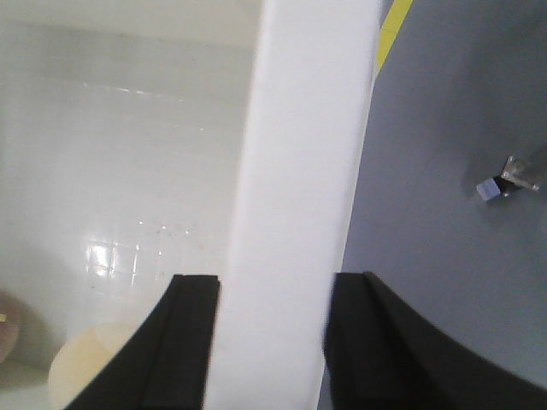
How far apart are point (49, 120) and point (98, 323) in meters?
0.208

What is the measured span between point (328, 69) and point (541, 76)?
1048 mm

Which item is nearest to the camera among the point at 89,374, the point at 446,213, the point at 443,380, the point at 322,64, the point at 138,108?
the point at 443,380

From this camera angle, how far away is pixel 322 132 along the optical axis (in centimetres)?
10.1

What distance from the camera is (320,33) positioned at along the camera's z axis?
0.326 ft

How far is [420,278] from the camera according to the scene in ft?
3.848

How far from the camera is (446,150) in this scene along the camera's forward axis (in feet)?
3.502

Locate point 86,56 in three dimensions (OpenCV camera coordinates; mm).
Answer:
(-178, -128, 407)

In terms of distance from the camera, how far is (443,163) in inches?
42.72

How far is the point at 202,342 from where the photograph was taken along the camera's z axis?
85 mm

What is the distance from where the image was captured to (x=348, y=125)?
0.331 feet

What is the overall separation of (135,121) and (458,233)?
97.9 cm

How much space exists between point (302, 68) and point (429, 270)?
117.4 centimetres

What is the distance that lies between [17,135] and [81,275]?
0.547ft

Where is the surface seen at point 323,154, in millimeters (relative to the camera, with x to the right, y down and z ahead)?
(12, -9, 101)

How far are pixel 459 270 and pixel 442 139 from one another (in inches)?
14.02

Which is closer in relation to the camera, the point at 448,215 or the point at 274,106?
the point at 274,106

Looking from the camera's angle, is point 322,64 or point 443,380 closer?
point 443,380

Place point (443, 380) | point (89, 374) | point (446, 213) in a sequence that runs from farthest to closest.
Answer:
point (446, 213) > point (89, 374) > point (443, 380)

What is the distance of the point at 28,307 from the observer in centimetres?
44.1

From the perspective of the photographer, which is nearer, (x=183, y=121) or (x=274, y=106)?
(x=274, y=106)

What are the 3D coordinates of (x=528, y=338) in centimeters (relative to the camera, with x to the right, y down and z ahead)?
(60.9, 35.3, 101.6)

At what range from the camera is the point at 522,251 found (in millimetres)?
1021
